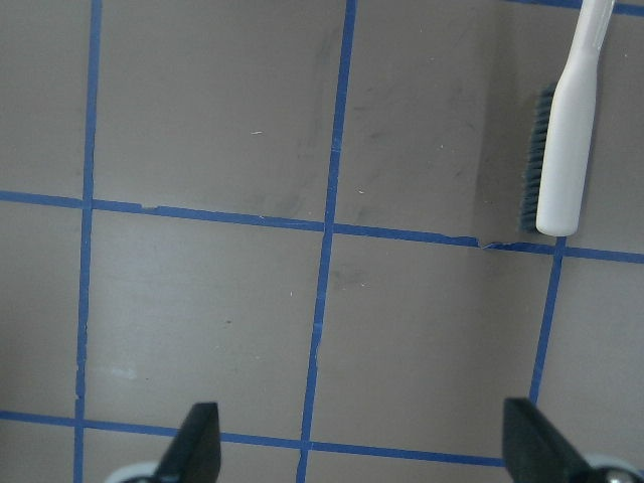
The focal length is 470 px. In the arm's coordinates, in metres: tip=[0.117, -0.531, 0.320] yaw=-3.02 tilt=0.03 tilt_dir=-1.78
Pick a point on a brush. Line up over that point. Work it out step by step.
Brush: pixel (561, 133)
Spot straight below the gripper: (335, 276)
Offset right in the picture ≈ 0.199 m
Offset up in the picture ≈ 0.132 m
Picture right, in the arm's axes = (cos(yaw), sin(yaw)) = (cos(-3.02), sin(-3.02)) = (-0.993, -0.121)
Picture up, in the arm's axes = (-sin(yaw), cos(yaw)) = (0.121, -0.993)
Move = offset right × picture right + offset up × picture up = 0.199 × (-0.993, -0.121) + 0.132 × (0.121, -0.993) = (-0.182, -0.155) m
Target = tip + move = (0.117, -0.531) + (-0.182, -0.155) = (-0.065, -0.686) m
Distance to move = √((-0.182)² + (-0.155)²) = 0.239 m
Lined up to begin with (within 0.02 m)? 0.239 ≥ 0.02, so no
